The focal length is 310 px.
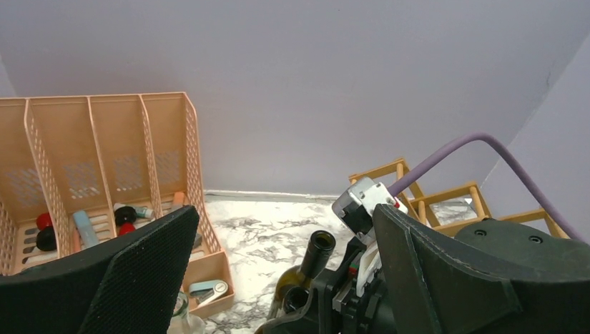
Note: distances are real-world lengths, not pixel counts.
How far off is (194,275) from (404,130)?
0.59 metres

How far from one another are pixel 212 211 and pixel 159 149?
0.19m

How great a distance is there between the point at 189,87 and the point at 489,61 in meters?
0.67

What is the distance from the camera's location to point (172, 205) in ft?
2.33

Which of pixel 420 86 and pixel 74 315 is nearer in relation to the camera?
pixel 74 315

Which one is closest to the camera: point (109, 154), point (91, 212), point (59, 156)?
point (59, 156)

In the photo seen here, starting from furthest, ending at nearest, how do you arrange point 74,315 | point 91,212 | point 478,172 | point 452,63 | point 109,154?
point 478,172, point 452,63, point 91,212, point 109,154, point 74,315

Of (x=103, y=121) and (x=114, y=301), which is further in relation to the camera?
(x=103, y=121)

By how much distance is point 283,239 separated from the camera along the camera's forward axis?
71.3 cm

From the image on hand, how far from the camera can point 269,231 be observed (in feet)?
2.38

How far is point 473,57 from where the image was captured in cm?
69.3

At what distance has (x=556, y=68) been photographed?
74.7cm

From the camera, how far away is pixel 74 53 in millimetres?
565

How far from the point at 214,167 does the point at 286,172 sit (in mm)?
181

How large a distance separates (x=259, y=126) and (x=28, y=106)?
0.40 meters

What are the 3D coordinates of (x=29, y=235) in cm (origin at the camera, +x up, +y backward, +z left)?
(-13.0, -58.5, 50.1)

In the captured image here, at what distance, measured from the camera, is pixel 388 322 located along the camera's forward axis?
0.704 ft

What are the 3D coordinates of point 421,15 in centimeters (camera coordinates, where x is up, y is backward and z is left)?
(30.4, -61.7, -25.4)

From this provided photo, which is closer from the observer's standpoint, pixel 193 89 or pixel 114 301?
pixel 114 301

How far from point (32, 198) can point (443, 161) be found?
973 mm

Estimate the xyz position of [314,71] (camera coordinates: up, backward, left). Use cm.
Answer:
(20.1, -65.4, -4.1)

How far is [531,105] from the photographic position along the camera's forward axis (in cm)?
80.7

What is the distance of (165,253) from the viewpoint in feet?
0.37
